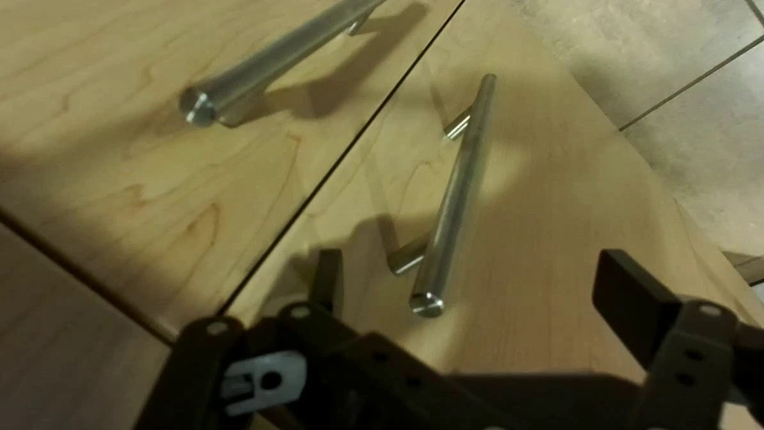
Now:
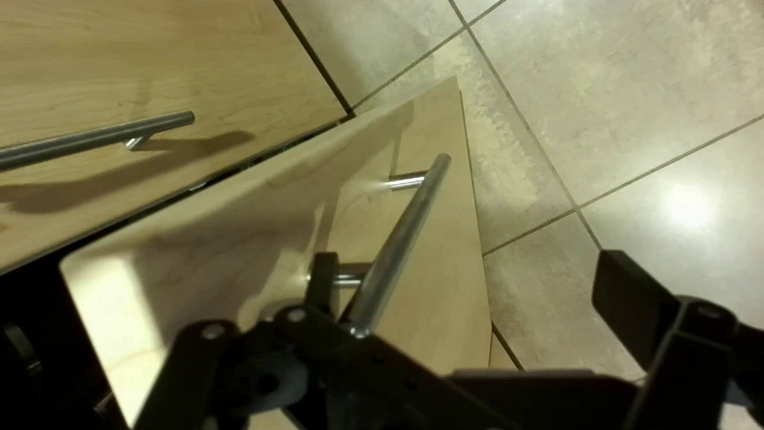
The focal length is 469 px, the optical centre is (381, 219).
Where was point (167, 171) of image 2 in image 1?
[386, 55]
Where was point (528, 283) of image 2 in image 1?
[703, 136]
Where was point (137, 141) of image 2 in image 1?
[355, 21]
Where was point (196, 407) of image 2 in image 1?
on the gripper
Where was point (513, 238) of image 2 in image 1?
[684, 88]
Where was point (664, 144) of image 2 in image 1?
out of view
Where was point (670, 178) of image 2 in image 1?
out of view
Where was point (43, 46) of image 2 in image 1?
out of view
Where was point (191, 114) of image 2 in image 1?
out of view
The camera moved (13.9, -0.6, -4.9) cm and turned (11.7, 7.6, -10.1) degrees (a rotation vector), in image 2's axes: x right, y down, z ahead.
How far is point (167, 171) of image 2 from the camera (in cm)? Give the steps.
Match in image 1: (386, 55)
Lens distortion: small
Corrected for the turn = (386, 55) rotated by (-11.7, -7.6, 10.1) degrees = (344, 154)
Shift in x = 344 − 167 = 177 px
Pixels from centre = 344 − 381 = -37 px
Depth = (focal length × move right − pixels from centre × move ahead) ÷ shift = (469 × 13.9 − (-37) × (-4.9)) ÷ 177 = (6519.1 − 181.3) ÷ 177 = 6337.8 ÷ 177 = 35.8 cm
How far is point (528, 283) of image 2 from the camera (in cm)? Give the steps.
Match in image 1: (703, 136)
Lens distortion: small
Corrected for the turn = (703, 136) rotated by (-11.7, -7.6, 10.1) degrees = (619, 283)
Shift in x = 619 − 528 = 91 px
Pixels from centre = 619 − 381 = 238 px
Depth = (focal length × move right − pixels from centre × move ahead) ÷ shift = (469 × 13.9 − 238 × (-4.9)) ÷ 91 = (6519.1 − (-1166.2)) ÷ 91 = 7685.3 ÷ 91 = 84.5 cm
